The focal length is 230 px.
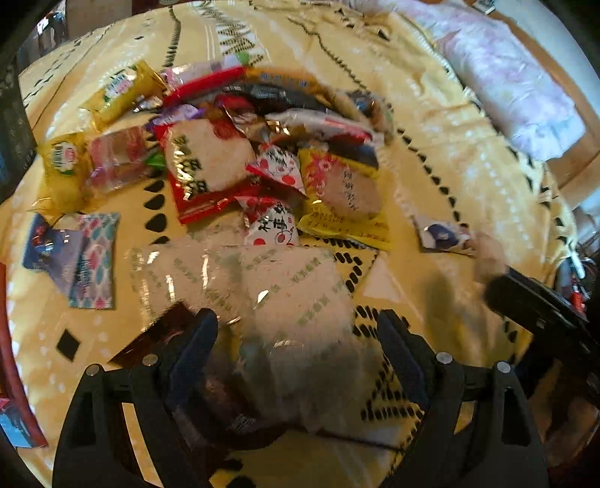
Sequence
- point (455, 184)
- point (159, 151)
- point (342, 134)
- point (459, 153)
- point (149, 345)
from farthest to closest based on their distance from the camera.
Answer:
1. point (459, 153)
2. point (455, 184)
3. point (342, 134)
4. point (159, 151)
5. point (149, 345)

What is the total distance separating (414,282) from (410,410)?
0.350ft

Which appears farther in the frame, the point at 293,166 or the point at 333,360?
the point at 293,166

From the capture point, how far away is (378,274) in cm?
17.2

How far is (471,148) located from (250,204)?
41.3 centimetres

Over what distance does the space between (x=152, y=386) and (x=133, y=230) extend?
0.125m

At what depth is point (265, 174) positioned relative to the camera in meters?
0.146

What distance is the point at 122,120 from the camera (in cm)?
16.9

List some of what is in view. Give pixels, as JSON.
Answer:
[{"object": "pink-white quilt", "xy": [506, 75]}, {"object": "clear white-printed packet", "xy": [270, 293]}, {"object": "dark brown packet", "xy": [165, 334]}]

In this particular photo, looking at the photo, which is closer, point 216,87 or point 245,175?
point 245,175

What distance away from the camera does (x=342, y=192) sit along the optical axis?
17.6 centimetres

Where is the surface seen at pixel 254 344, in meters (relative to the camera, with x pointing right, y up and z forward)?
(-0.024, -0.051, 0.116)

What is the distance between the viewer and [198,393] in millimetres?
100

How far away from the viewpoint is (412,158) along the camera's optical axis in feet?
0.855

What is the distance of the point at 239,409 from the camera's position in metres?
0.103

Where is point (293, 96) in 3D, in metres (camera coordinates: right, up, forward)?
(-0.005, 0.155, 0.196)

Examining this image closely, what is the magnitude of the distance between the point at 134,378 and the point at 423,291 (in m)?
0.204

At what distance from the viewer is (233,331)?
12.5 centimetres
